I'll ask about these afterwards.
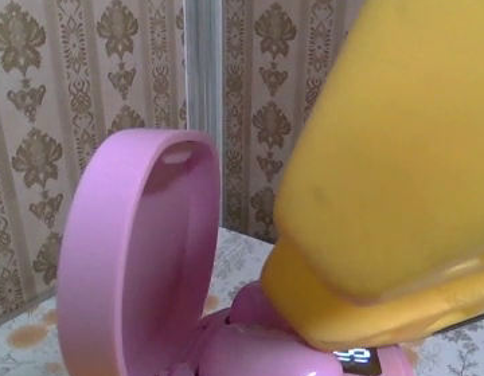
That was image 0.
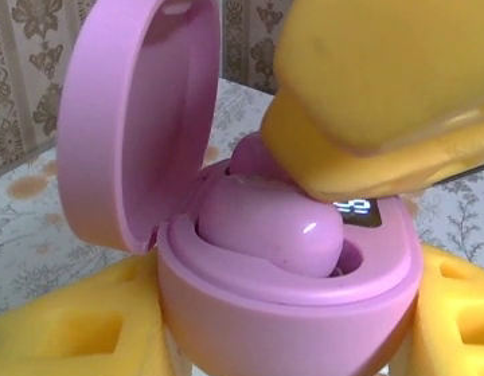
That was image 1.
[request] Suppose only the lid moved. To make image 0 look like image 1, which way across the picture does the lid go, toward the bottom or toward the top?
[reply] toward the top
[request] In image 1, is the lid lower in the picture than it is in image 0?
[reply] no
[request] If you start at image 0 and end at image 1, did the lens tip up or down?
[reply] down
